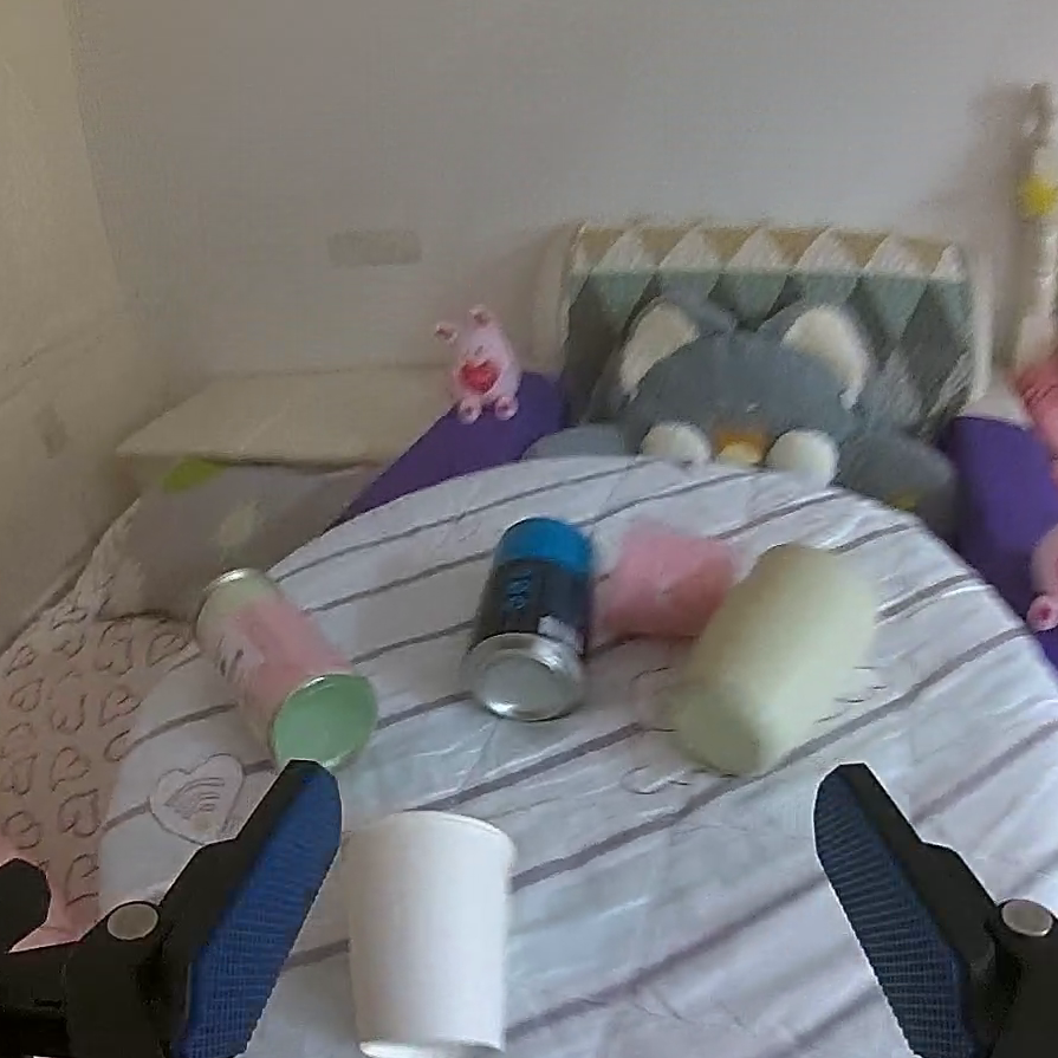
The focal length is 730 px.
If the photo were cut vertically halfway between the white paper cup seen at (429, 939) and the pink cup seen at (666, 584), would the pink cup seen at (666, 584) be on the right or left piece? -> Right
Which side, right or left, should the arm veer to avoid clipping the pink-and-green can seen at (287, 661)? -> Right
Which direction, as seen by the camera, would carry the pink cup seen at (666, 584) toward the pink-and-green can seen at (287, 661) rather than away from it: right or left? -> Left
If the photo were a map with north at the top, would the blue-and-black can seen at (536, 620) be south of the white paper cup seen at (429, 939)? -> No
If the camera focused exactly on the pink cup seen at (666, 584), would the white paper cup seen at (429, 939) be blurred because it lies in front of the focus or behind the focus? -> In front of the focus
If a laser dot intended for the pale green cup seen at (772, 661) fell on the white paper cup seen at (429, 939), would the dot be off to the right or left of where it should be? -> Left
